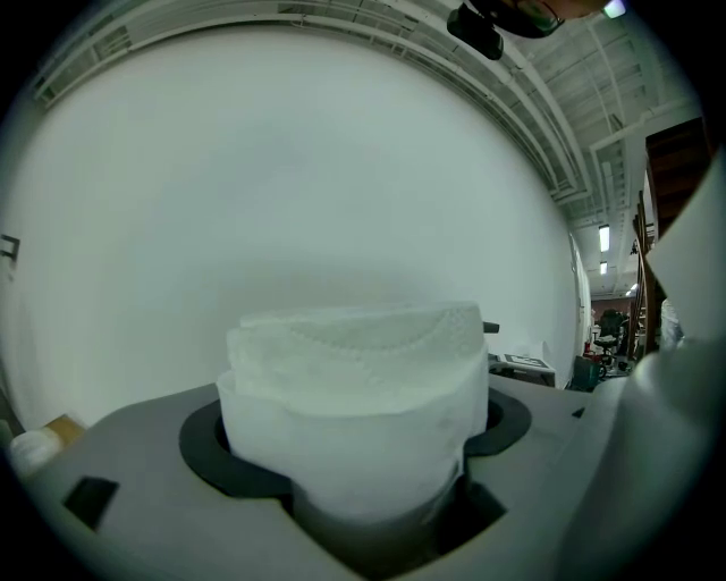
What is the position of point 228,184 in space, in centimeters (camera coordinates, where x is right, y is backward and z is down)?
(-26.5, -25.7, -20.9)

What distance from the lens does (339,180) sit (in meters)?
0.335

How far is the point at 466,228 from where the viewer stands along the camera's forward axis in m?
0.469

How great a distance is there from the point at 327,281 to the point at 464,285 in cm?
37.0

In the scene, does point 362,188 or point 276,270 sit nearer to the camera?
point 276,270

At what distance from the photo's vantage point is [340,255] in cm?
32.1

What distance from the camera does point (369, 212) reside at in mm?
351

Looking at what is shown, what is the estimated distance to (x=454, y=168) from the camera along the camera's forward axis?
49.3 centimetres

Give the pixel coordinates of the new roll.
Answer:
[353,397]

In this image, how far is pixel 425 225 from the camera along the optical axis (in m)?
0.406

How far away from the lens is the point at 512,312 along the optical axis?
1.778ft

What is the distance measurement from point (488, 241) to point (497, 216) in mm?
180

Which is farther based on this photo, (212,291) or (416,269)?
(416,269)

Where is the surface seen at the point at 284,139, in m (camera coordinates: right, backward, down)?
(-0.181, -0.300, -0.349)

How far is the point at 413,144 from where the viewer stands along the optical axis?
43.5cm

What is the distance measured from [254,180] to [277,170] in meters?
0.051

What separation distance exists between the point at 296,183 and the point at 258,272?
7.72 inches

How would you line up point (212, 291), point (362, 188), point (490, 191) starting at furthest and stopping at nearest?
point (490, 191)
point (362, 188)
point (212, 291)
